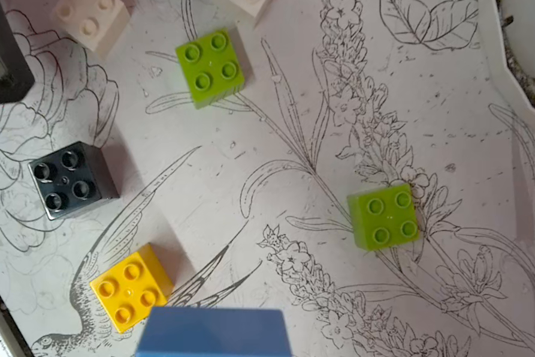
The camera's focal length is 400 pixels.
If the photo were rotated 180 degrees, would the lime brick seen at (383, 213) be to the left or right of the square yellow brick seen at (132, 288)?
=> left
Suppose something hits the lime brick seen at (383, 213) on the side opposite the square yellow brick seen at (132, 288). Does the lime brick seen at (383, 213) move right or left in the image?
=> left
Suppose a haze effect is added that grows stronger toward the bottom of the picture; which of the lime brick seen at (383, 213) or the square yellow brick seen at (132, 288) looks hazier?
=> the square yellow brick
